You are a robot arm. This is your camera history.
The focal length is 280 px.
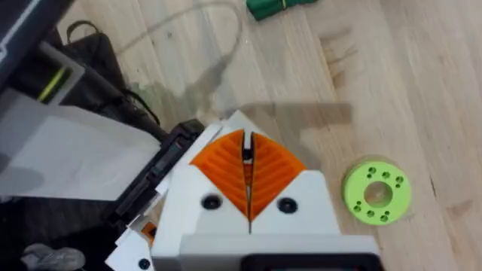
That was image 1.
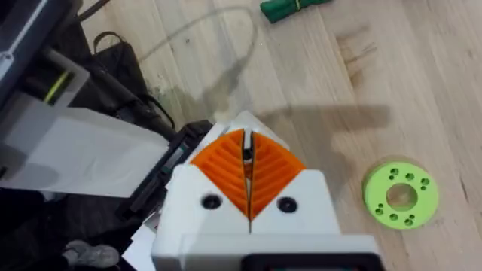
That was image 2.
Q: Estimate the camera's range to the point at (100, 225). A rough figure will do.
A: 148 centimetres
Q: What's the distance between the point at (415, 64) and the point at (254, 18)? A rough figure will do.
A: 23 centimetres
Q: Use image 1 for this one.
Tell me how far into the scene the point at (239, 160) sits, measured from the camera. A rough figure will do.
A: 15 centimetres
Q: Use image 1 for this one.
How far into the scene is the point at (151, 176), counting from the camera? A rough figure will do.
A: 21 centimetres
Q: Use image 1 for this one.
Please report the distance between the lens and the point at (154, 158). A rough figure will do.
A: 21 centimetres
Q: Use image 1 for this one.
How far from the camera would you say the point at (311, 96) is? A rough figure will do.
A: 39 centimetres
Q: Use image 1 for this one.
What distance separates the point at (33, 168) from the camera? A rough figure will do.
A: 15 centimetres
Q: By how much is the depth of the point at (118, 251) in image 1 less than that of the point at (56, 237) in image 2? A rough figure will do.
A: 130 centimetres
